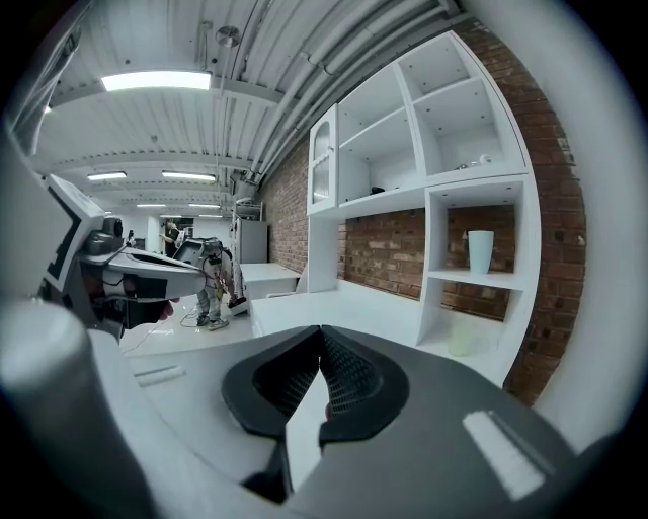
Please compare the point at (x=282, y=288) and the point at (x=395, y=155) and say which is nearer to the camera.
the point at (x=395, y=155)
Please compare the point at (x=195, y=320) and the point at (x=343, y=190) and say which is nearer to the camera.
the point at (x=343, y=190)
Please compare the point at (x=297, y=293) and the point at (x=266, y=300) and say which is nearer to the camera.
the point at (x=266, y=300)
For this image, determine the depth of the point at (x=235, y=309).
~205 centimetres
